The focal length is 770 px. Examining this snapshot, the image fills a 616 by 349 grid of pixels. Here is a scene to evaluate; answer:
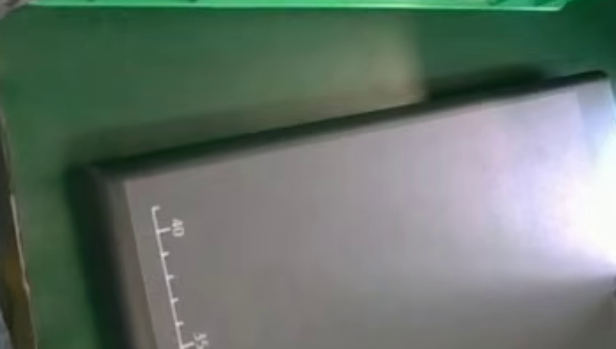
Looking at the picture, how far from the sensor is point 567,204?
1.427ft

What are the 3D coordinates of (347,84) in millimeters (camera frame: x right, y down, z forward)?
(21, -46, 389)

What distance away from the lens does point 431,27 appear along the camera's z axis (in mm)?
426

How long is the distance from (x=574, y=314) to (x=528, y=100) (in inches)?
4.94

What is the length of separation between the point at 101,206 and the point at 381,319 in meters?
0.13

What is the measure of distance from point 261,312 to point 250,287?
0.43 inches

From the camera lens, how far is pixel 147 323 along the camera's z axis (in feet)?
0.97

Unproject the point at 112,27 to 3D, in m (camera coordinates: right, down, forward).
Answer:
(-0.079, -0.061, 0.328)

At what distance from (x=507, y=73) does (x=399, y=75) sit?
0.09 metres

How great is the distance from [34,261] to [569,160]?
0.29m

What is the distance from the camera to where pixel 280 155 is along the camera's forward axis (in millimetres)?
331

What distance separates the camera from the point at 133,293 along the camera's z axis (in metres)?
0.29

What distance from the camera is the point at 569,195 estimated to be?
1.437ft

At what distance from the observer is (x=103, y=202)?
294 mm

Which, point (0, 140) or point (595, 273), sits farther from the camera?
point (595, 273)

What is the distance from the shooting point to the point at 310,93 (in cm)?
37.7

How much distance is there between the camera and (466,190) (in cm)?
39.0

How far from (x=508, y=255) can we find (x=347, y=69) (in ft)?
0.43

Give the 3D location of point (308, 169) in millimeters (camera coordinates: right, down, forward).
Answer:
(2, -3, 338)
